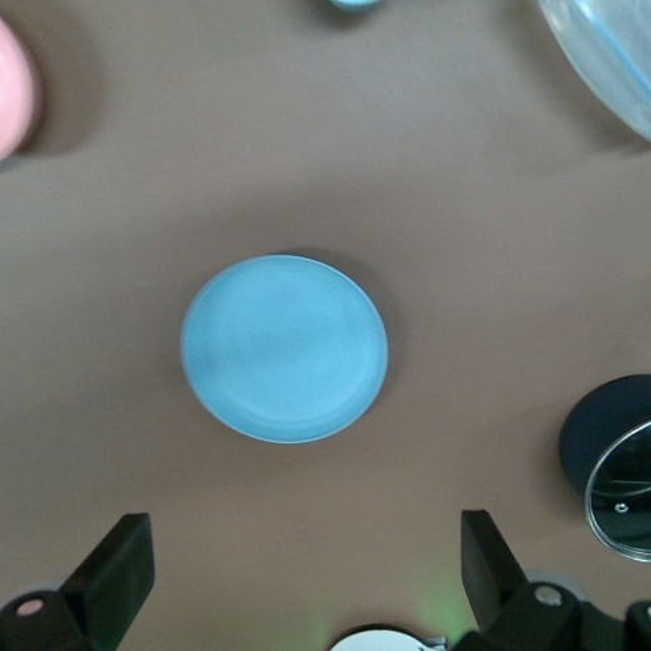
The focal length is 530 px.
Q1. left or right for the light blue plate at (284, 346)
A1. Left, judging by the image.

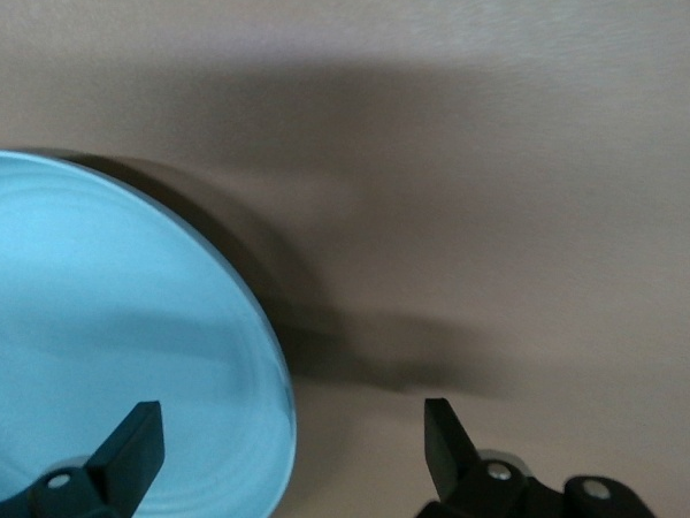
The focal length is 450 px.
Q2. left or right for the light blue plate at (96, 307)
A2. Left, judging by the image.

